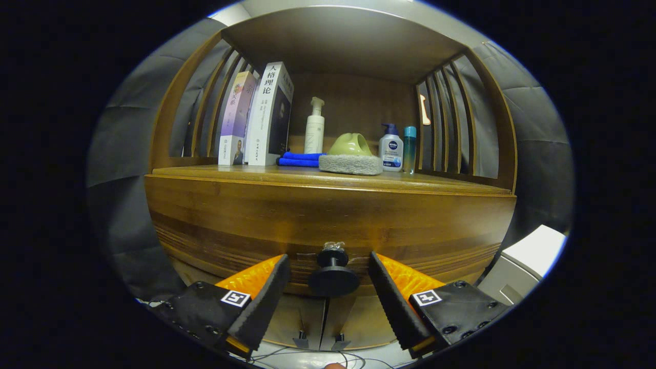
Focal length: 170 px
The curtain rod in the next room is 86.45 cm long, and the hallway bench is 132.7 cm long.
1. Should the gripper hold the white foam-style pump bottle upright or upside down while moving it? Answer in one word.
Upright
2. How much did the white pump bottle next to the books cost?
Can't tell from the photo.
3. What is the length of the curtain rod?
The curtain rod is 86.45 cm long.
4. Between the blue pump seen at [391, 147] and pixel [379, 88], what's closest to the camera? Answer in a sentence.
The blue pump seen at [391, 147] is closer to the camera.
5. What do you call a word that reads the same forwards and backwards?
A palindrome.
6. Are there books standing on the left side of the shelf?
Yes, on the left.
